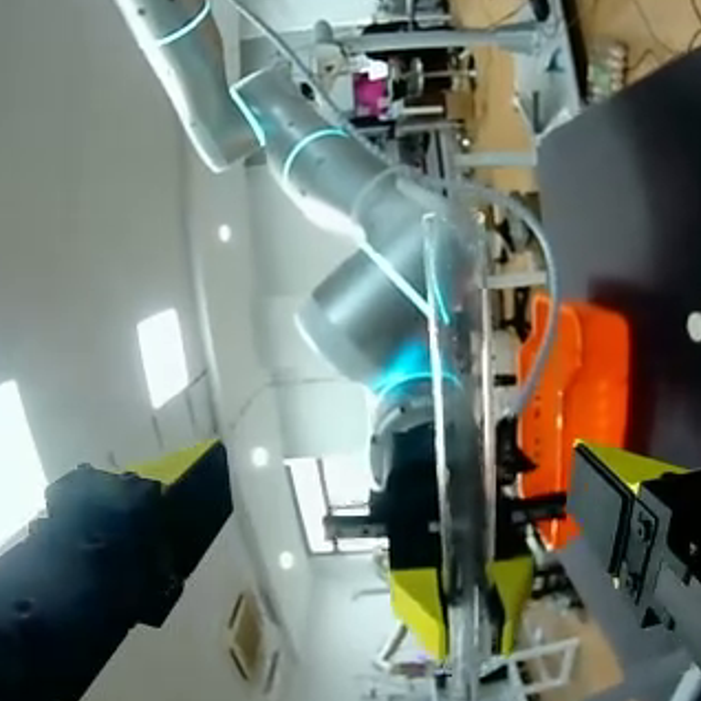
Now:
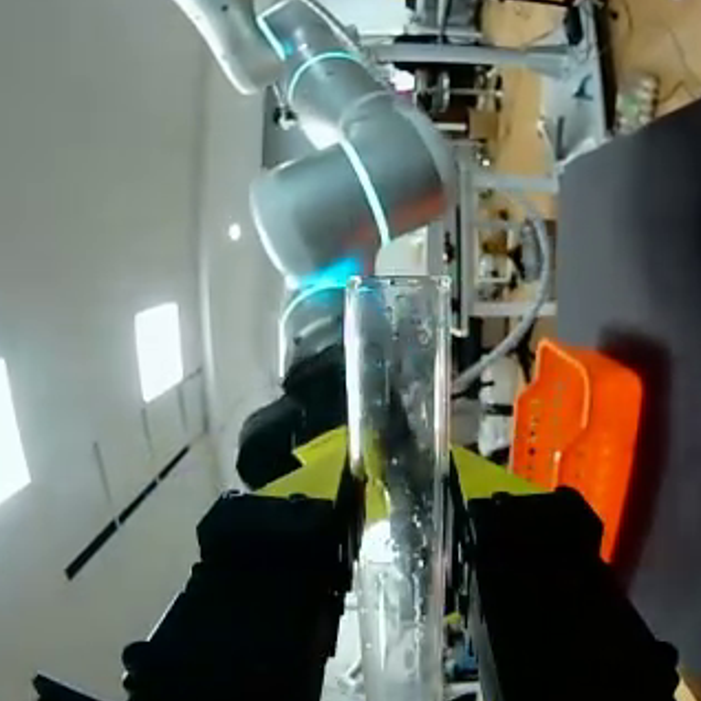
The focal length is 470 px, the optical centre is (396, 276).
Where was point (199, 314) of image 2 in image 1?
[198, 318]
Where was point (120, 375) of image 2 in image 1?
[127, 385]
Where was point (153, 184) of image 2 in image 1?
[141, 194]
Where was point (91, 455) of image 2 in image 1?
[108, 467]
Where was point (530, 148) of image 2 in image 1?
[507, 124]
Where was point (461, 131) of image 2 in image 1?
[439, 113]
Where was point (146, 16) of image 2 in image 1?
[119, 30]
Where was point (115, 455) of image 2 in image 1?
[131, 462]
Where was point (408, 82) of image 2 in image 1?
[382, 70]
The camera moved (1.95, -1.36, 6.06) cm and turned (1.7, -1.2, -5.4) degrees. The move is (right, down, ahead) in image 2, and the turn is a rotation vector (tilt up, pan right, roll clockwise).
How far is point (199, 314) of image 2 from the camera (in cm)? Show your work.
In image 1: (198, 318)
Lens distortion: too large to triangulate
Depth by eye ≈ 369.8 cm
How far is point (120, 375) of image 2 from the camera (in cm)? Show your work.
In image 1: (127, 385)
Lens distortion: too large to triangulate
Depth by eye ≈ 245.2 cm
